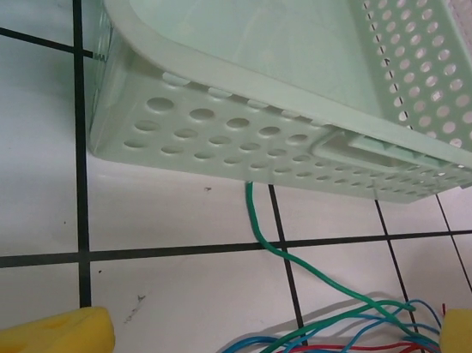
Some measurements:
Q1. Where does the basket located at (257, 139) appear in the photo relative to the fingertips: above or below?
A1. The basket located at (257, 139) appears above the fingertips in the photo.

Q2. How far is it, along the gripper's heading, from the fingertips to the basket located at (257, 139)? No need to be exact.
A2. Close to 7 cm.

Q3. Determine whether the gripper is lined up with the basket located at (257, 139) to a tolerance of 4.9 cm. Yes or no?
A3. Yes

